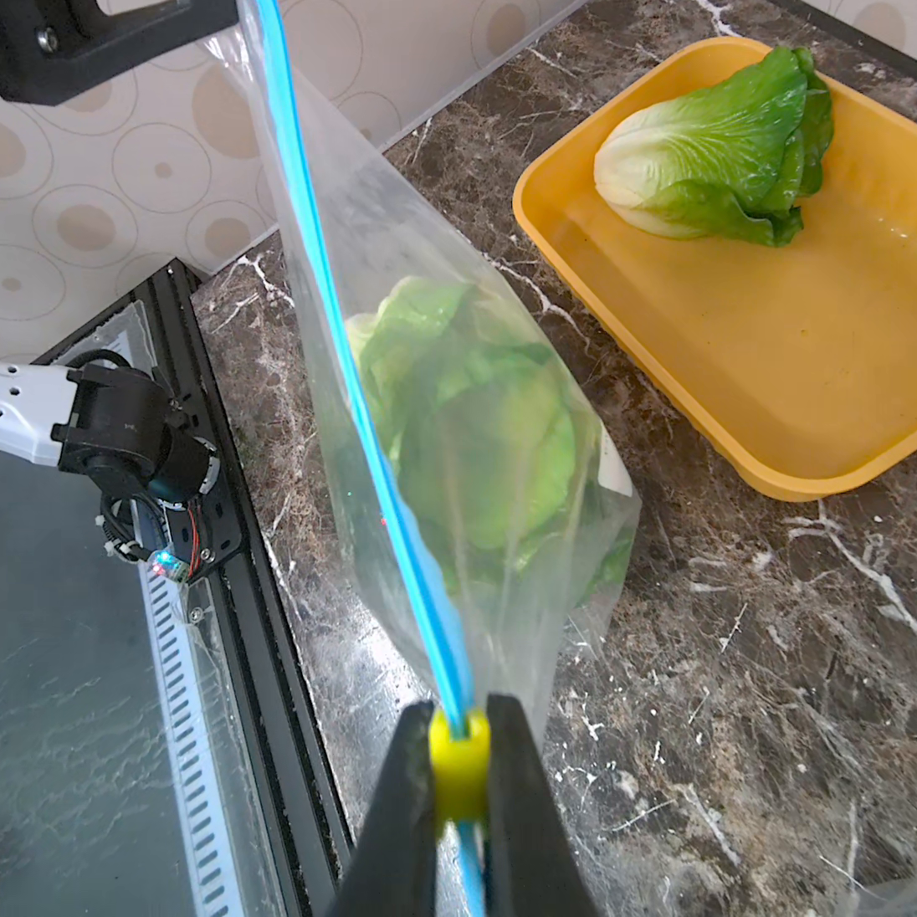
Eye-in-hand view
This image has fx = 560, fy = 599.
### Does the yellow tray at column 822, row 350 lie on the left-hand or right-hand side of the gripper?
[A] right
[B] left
[A] right

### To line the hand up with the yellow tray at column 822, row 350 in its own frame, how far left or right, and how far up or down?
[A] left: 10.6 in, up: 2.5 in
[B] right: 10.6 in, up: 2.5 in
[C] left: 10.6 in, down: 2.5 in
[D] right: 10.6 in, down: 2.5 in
[D] right: 10.6 in, down: 2.5 in

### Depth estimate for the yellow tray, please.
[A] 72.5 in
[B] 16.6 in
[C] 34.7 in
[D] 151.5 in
[B] 16.6 in

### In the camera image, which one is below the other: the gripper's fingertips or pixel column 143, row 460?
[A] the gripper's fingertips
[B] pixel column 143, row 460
[A] the gripper's fingertips

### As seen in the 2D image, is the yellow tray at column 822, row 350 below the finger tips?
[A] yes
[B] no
[B] no

